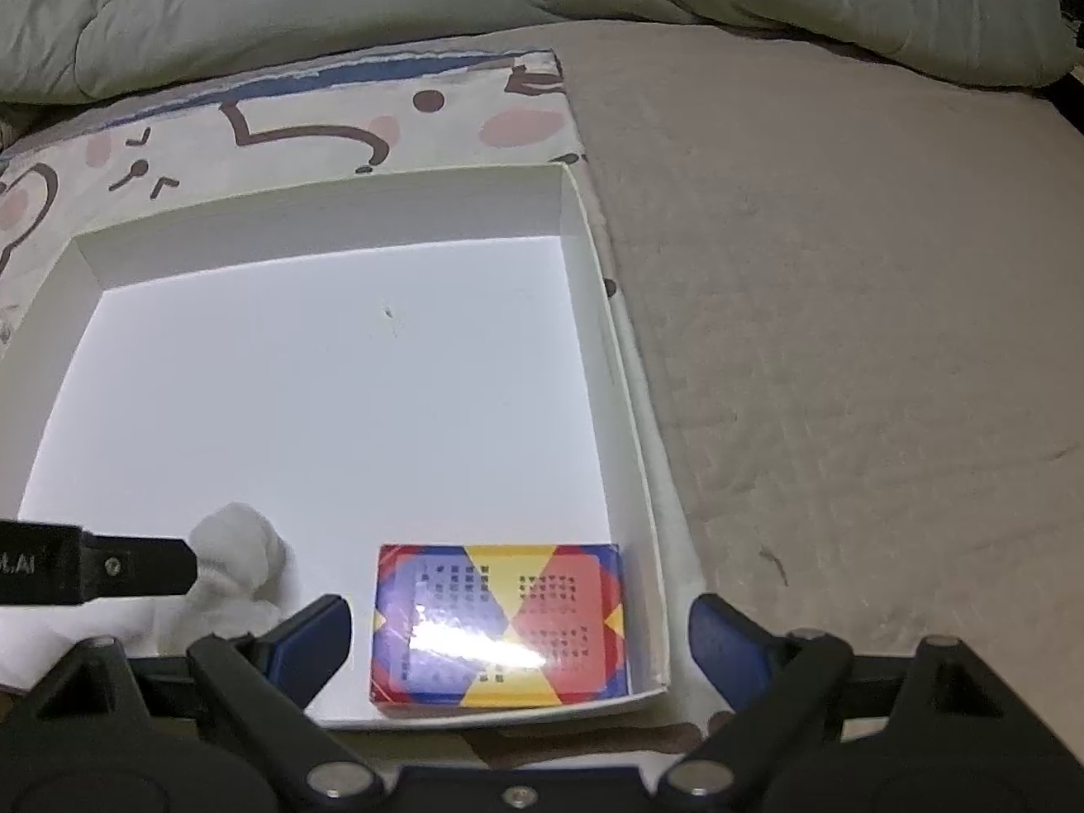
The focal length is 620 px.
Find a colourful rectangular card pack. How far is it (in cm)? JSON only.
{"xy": [501, 625], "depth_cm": 20.9}
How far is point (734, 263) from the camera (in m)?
0.362
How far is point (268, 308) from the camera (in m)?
0.317
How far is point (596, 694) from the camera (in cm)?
19.7
